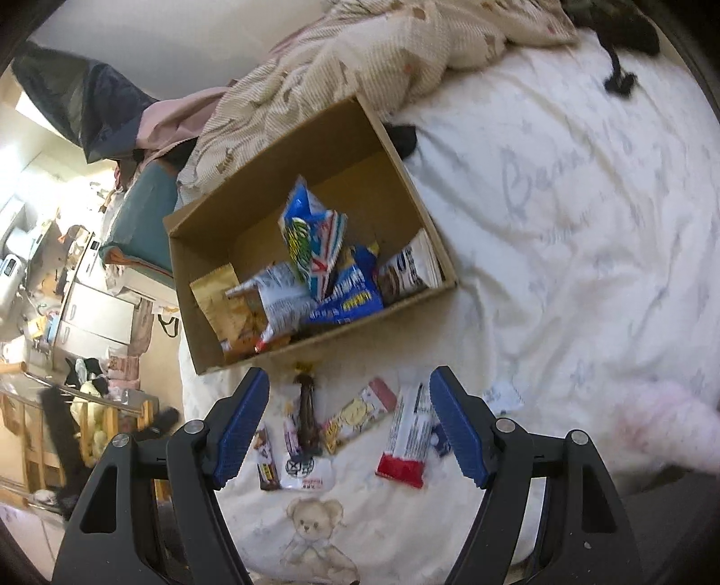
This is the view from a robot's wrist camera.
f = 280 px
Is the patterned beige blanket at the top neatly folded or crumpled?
It is crumpled in a loose heap.
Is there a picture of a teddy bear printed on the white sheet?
Yes, a teddy bear is printed on the sheet near the bottom.
I want to know how far the yellow cartoon pack @ (358, 414) is from the camera. Measure in cm.
~24.6 centimeters
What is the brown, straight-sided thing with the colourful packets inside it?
A cardboard box
Between the point at (556, 204) and the red-and-white bar @ (407, 439), what's the distance? Measure in cm.
~25.6 centimeters
